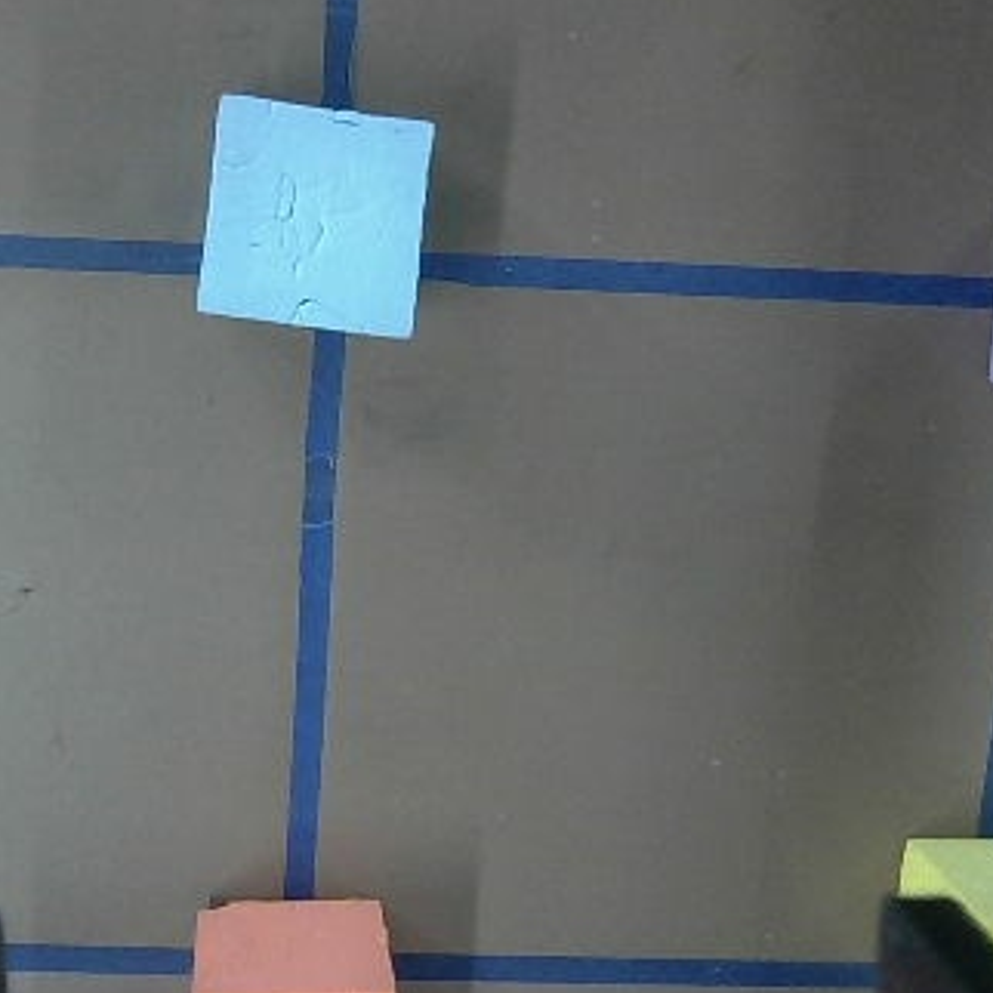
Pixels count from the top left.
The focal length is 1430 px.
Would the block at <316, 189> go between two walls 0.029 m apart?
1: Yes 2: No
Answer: 2
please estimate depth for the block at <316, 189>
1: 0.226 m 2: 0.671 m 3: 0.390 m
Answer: 3
